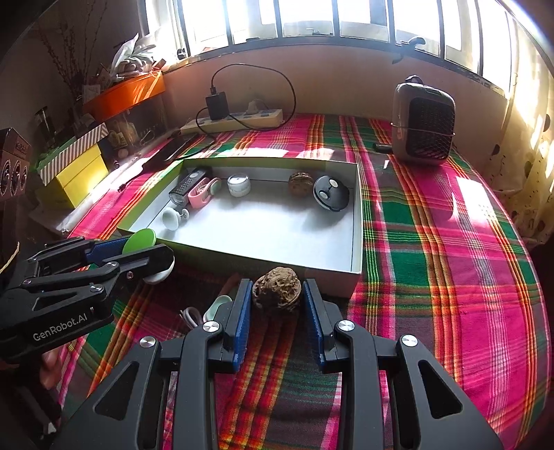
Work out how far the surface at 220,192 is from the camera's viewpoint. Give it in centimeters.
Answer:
26.5 cm
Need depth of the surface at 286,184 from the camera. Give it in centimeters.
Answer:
25.9 cm
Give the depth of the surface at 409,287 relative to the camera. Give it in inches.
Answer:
5.9 in
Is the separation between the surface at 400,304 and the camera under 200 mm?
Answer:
Yes
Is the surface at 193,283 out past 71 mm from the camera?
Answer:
Yes
